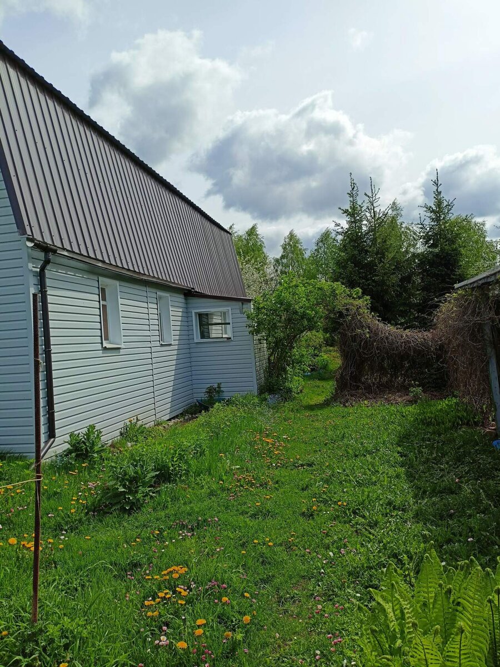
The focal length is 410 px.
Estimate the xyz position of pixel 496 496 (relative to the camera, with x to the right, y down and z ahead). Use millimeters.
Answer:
(2581, 1708, 4324)

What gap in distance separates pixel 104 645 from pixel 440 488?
3768mm

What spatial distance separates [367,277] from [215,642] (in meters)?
14.0

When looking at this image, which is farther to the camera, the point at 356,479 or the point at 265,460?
the point at 265,460

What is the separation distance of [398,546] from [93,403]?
5835mm

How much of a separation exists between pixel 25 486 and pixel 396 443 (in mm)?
5257

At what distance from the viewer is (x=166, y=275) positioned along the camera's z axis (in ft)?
36.3

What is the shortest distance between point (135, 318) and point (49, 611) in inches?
292

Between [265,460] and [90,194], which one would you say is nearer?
[265,460]

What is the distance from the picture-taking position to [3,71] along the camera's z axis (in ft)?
21.7

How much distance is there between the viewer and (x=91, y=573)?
323 centimetres

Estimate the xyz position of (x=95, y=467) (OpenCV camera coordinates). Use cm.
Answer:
(-228, 198, 611)

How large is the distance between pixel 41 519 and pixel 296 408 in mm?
7027

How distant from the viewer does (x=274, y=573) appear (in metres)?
3.31

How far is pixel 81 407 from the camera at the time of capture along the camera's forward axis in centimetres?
722

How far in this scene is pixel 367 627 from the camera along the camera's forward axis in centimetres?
167

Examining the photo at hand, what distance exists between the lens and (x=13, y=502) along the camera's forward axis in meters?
4.61

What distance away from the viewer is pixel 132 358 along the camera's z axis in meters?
9.23

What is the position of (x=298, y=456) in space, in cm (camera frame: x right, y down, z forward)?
(74, 189, 635)

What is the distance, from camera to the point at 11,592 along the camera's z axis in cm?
278

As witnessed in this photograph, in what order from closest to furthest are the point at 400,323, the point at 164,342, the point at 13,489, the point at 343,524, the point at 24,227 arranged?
the point at 343,524
the point at 13,489
the point at 24,227
the point at 164,342
the point at 400,323

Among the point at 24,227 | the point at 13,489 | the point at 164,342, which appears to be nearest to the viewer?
the point at 13,489

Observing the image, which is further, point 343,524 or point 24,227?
point 24,227
